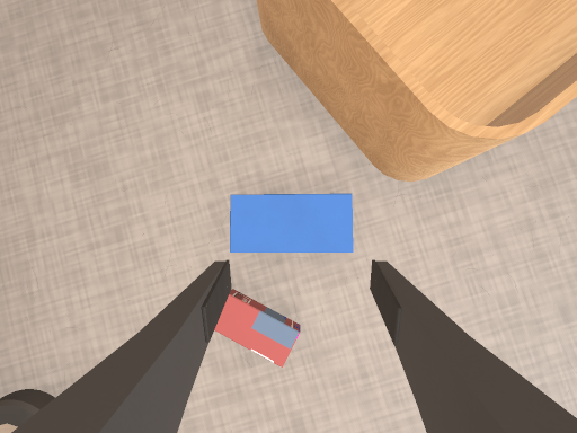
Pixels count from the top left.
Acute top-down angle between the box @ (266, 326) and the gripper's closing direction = 27 deg
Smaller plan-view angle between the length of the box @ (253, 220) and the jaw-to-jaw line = 0 deg
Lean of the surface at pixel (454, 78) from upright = 90 deg
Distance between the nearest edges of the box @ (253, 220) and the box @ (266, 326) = 0.034 m
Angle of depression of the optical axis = 85 deg
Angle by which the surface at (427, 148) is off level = 90 deg
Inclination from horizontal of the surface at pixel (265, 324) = 0 deg
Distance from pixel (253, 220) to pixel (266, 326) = 0.086 m
